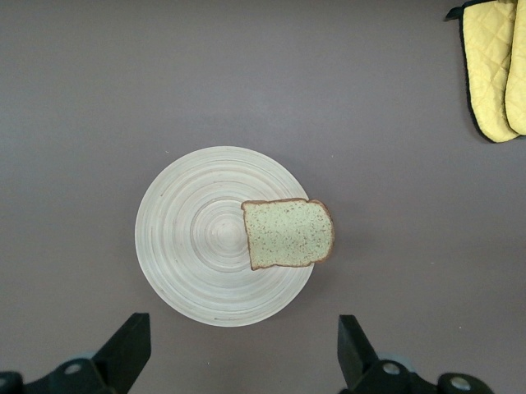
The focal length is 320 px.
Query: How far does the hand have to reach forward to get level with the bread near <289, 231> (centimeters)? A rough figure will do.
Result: 34 cm.
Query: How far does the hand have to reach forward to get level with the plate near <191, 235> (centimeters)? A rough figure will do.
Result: 38 cm.
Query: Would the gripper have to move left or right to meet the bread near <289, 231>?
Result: Right.
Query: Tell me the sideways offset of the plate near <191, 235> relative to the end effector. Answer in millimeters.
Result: 118 mm to the left.
